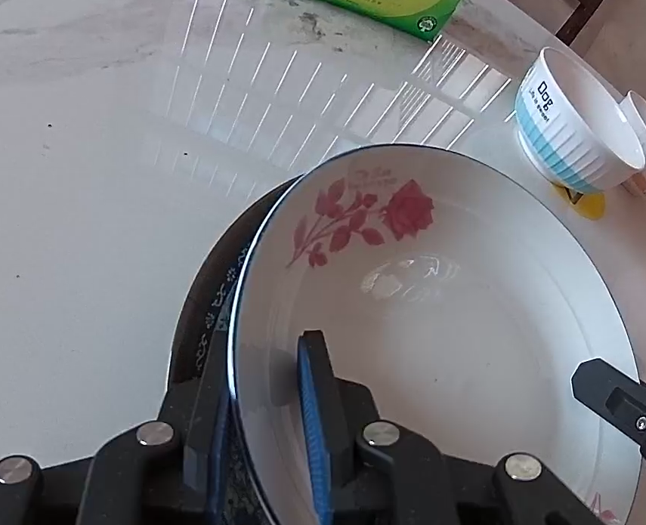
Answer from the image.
Which has the larger depth value, the blue-striped white bowl located at [573, 133] or the red rose located at [409, 209]?
It would be the blue-striped white bowl.
Tell me which of the surface at [632, 178] and the surface at [568, 410] is more distant from the lens.
My answer is the surface at [632, 178].
How much distance lies between the red rose located at [409, 209] and the blue-striped white bowl located at [573, 133], point to point in millimetres?
Best guess: 167 millimetres.
